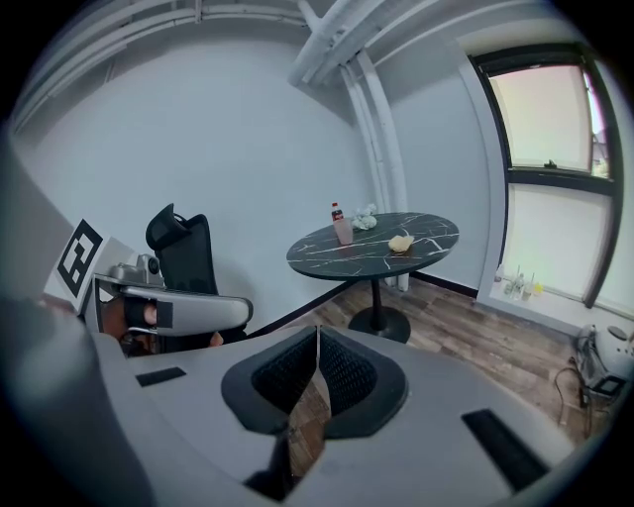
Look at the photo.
Is point column 277, row 232 nearer than 1600 millimetres to the camera or not? Reply YES or NO.
YES
What's the length of the vector from point column 187, row 171 to point column 321, row 152? Reply in plain English.
Roughly 996 millimetres.
Depth to point column 324, row 125, please. Reply in plain English.
1062 millimetres or so.
Point column 279, row 268 from point column 277, row 232, distance? Reply in plain English.
approx 282 millimetres
Find the distance between point column 440, row 330 and point column 292, row 201. Reply in plain English.
roughly 1383 millimetres
Between point column 187, row 171 and point column 321, row 152, which is at greater depth? Reply in plain English.
Probably point column 321, row 152.
Could you estimate how far point column 440, row 330 is from the camera? Reply in plain English.
It's roughly 763 millimetres from the lens.
